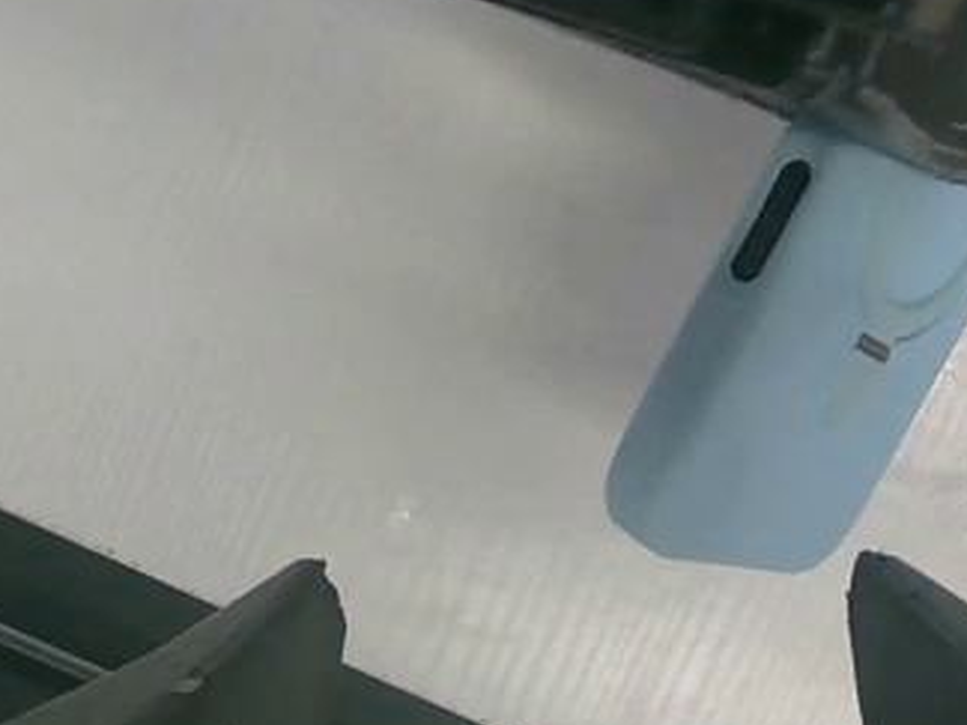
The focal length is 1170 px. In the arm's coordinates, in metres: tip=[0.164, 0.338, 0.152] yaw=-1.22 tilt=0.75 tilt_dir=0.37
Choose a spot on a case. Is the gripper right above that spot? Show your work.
Case: at (902, 284)
Going straight down, the gripper lands at: (612, 446)
Offset right in the image ~ 0.049 m
Offset up in the image ~ 0.038 m
Image right, in the arm's axes = (cos(yaw), sin(yaw)) = (cos(-1.22), sin(-1.22)) = (0.344, -0.939)
Image up, in the arm's axes = (-sin(yaw), cos(yaw)) = (0.939, 0.344)
Move = offset right * image right + offset up * image up = 0.049 * (0.344, -0.939) + 0.038 * (0.939, 0.344) = (0.053, -0.033) m
New position = tip + move = (0.164, 0.338) + (0.053, -0.033) = (0.217, 0.305) m
Length of the move = sqrt(0.053**2 + (-0.033)**2) = 0.062 m
Lined up (within 0.02 m)? 0.062 >= 0.02, so no
